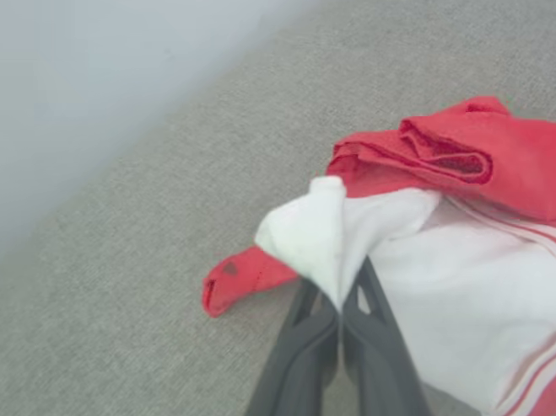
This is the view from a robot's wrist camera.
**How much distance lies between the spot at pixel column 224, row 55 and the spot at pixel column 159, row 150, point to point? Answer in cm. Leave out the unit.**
24.3

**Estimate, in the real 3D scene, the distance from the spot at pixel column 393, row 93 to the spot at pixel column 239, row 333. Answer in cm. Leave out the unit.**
19.7

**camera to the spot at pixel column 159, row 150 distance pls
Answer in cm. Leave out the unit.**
33.9

